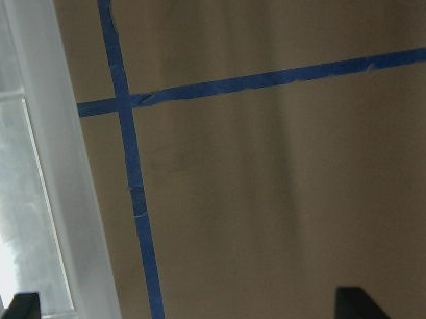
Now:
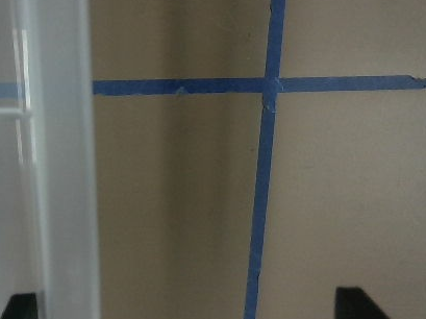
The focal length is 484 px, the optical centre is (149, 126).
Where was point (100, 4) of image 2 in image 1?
[291, 0]
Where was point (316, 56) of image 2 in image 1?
out of view
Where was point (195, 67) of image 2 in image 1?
[382, 43]
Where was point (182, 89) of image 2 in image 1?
[372, 65]
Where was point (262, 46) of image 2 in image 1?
out of view
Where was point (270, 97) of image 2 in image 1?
out of view
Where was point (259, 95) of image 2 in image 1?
out of view
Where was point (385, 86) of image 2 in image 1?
out of view
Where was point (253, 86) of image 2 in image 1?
out of view
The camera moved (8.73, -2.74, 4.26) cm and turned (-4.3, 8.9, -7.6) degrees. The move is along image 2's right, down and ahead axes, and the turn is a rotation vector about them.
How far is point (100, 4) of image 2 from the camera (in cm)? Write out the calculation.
Same point in image 1: (291, 0)
Lens distortion: small
Corrected for the turn = (291, 0) rotated by (4.3, -8.9, 7.6) degrees = (232, -19)
Parallax in x = 232 - 100 = 132 px
Pixels from centre = 232 - 149 = 83 px
Depth = (focal length × move right - pixels from centre × move ahead) / parallax = (484 × 8.73 - 83 × 4.26) / 132 = (4225.32 - 353.58) / 132 = 3871.74 / 132 = 29.3 cm
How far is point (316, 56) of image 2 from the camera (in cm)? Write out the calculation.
Same point in image 1: out of view, so can't triangulate
Depth by eye ≈ 32.5 cm
